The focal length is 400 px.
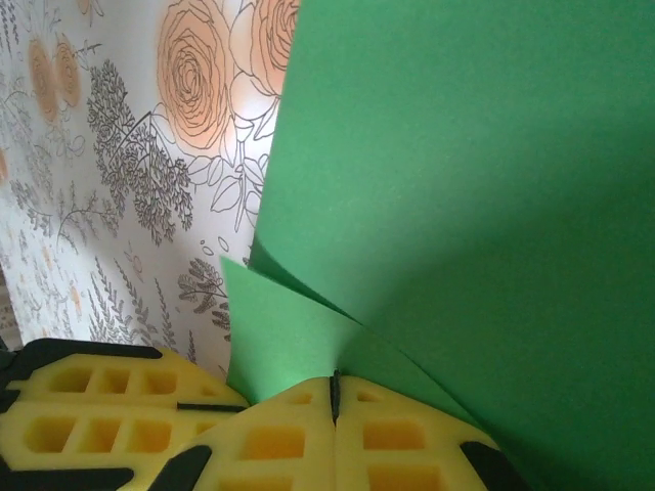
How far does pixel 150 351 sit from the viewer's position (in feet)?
0.44

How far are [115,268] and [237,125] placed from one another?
127 mm

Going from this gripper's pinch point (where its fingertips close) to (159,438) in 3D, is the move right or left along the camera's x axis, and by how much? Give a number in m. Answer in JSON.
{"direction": "left", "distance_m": 0.049}

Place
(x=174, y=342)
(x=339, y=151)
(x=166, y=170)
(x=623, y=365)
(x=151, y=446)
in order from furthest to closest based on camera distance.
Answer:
(x=174, y=342) → (x=166, y=170) → (x=151, y=446) → (x=339, y=151) → (x=623, y=365)

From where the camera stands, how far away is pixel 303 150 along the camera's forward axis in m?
0.09

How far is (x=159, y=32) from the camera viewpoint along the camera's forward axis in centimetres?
11.4

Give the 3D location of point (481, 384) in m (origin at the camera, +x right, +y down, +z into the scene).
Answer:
(0.026, 0.024, 0.067)

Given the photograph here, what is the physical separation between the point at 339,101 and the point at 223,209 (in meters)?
0.05

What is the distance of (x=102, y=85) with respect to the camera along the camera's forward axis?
0.15 metres

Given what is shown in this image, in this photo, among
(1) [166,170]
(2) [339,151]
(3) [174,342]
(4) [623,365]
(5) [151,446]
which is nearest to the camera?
(4) [623,365]

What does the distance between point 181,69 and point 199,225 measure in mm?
45

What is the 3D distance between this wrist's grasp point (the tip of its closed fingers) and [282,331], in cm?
2.1

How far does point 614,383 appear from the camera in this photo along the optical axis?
54 millimetres

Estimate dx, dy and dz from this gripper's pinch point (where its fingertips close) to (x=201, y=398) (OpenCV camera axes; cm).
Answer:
(-4.0, 1.1, 2.7)

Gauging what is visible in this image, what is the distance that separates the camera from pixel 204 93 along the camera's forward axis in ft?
0.35

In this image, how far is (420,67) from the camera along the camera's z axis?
63 mm

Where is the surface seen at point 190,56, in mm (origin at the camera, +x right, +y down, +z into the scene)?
(-37, -50, 106)

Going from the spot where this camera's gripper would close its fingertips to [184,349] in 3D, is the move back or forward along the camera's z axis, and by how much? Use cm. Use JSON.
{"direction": "forward", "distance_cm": 6.1}

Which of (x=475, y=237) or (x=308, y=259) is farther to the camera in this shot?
(x=308, y=259)

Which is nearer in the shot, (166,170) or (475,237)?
(475,237)

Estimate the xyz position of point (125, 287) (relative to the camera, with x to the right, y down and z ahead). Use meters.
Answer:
(-0.096, 0.020, 0.185)

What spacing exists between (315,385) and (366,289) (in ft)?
0.08

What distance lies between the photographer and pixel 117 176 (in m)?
0.16

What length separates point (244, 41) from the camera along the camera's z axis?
0.296 ft

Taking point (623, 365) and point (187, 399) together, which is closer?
point (623, 365)

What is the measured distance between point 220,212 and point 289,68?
0.05 metres

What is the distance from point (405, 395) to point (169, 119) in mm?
103
